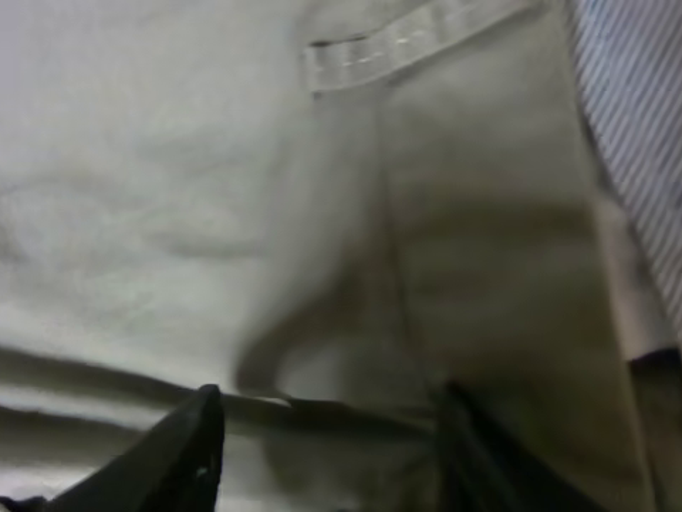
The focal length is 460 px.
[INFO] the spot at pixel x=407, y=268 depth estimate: 10.1 cm
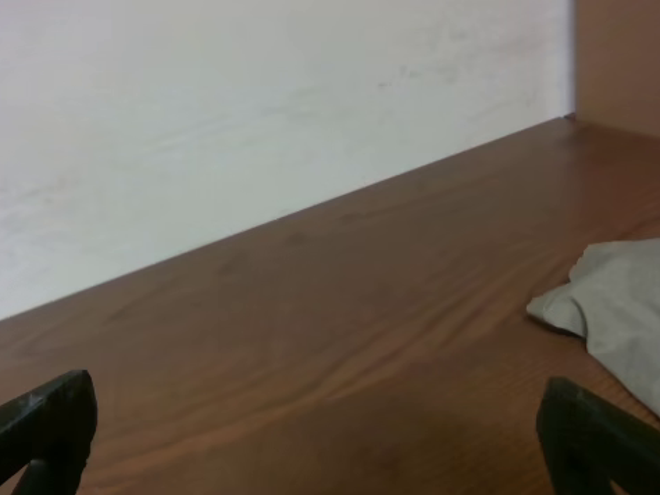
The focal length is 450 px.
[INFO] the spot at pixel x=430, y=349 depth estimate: 34.4 cm
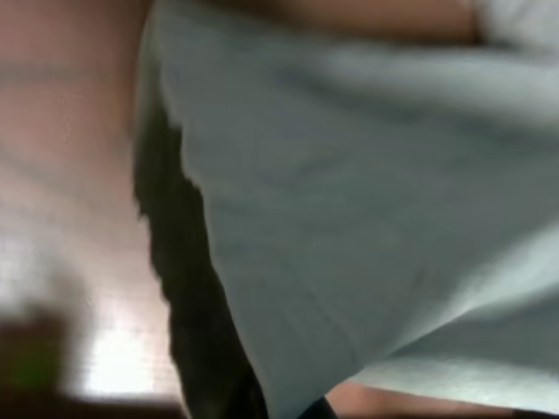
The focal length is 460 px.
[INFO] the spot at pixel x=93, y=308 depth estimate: 25.8 cm
